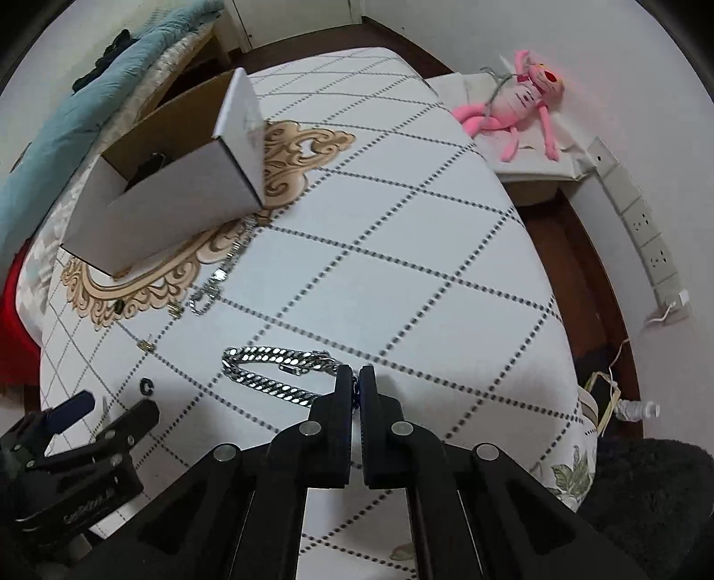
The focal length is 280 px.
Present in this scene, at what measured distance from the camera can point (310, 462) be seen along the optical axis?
0.215ft

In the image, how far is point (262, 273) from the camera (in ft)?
0.541

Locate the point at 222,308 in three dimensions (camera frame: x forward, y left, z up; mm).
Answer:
(161, 84, -3)

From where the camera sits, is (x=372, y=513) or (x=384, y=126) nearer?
(x=372, y=513)

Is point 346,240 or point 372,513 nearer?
point 372,513

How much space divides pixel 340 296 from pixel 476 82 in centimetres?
80.0

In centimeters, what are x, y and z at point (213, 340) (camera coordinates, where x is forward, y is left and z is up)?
(15.5, 8.8, -2.3)

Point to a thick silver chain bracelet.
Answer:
[275,387]

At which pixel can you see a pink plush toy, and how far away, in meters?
(518, 107), 0.447 meters

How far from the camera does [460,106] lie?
1.674 ft

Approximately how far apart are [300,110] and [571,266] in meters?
0.736

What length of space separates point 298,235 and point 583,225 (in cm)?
74.3

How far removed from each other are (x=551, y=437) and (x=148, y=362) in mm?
268

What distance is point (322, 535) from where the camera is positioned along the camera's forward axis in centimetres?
11.3

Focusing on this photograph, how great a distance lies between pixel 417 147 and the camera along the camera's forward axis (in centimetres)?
18.4

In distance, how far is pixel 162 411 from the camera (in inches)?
5.68

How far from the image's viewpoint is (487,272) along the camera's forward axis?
0.148 metres

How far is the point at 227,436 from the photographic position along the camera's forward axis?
0.447 feet

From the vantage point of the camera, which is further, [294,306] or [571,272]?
[571,272]
